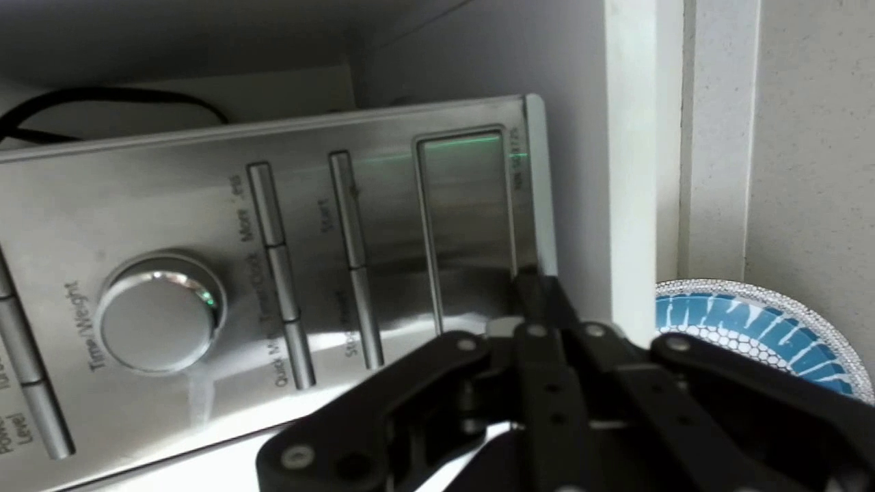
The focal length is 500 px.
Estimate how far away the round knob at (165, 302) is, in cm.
11.7
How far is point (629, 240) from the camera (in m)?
0.167
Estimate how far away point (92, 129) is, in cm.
40.5
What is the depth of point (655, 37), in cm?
15.2
